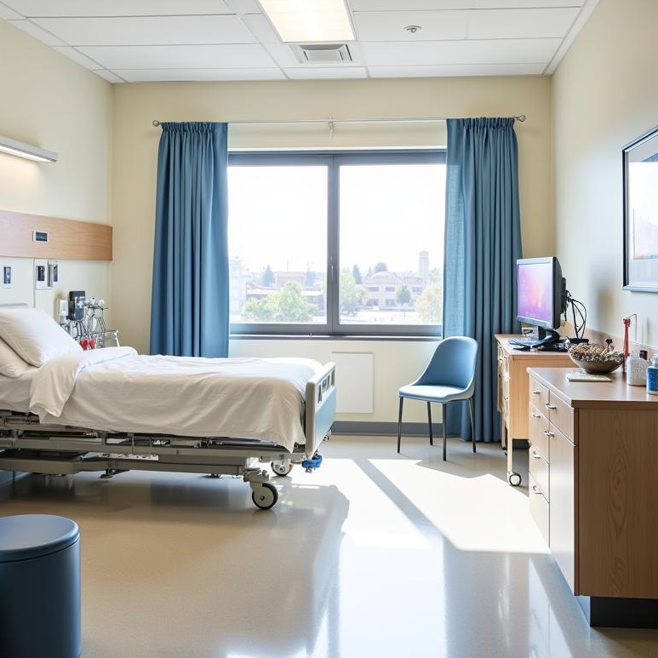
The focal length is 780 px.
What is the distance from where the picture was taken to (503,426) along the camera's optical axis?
5.86m

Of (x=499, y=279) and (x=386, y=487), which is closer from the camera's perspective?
(x=386, y=487)

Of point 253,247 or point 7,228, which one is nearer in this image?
point 7,228

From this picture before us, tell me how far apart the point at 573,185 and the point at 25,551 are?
4.26 m

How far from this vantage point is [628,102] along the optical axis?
12.8 ft

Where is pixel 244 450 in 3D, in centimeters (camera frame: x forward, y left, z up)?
(433, 47, -68)

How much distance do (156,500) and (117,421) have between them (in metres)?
0.59

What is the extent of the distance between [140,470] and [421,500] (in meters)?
1.66

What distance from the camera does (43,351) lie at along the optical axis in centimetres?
451

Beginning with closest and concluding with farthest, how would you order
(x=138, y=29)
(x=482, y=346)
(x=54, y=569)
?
(x=54, y=569), (x=138, y=29), (x=482, y=346)

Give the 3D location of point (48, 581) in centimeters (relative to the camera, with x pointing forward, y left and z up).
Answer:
(247, 89, -80)

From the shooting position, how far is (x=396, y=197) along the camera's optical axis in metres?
6.47

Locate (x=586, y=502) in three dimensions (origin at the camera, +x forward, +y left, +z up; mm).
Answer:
(2913, -954, -642)

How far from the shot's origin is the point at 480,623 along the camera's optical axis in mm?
2984

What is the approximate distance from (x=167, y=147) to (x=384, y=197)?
1.83 metres

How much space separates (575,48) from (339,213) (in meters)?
2.24

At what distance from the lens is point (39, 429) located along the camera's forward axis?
175 inches

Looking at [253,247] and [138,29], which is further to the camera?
[253,247]

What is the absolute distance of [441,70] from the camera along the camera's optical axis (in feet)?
19.6

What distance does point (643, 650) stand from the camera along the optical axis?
109 inches

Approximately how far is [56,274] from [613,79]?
12.6 ft

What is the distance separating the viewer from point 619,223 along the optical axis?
13.6 feet

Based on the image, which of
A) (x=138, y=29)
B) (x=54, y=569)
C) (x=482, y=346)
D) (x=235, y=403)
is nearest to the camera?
(x=54, y=569)
